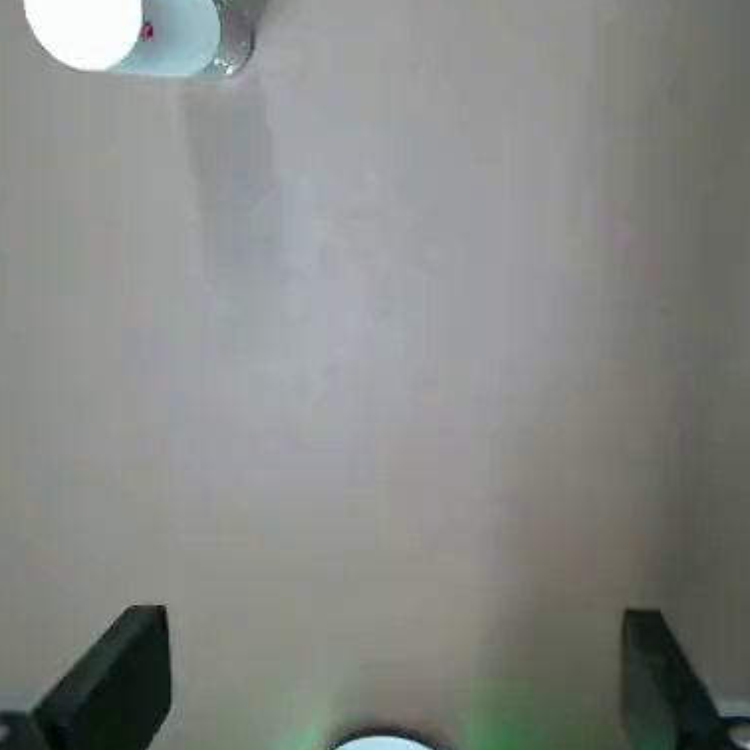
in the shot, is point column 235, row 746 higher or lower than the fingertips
Lower
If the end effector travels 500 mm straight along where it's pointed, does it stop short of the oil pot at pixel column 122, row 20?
No
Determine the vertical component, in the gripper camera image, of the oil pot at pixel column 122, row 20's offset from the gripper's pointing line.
Up: 191 mm
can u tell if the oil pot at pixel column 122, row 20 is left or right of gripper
Left
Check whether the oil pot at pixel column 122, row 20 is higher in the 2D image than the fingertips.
Yes
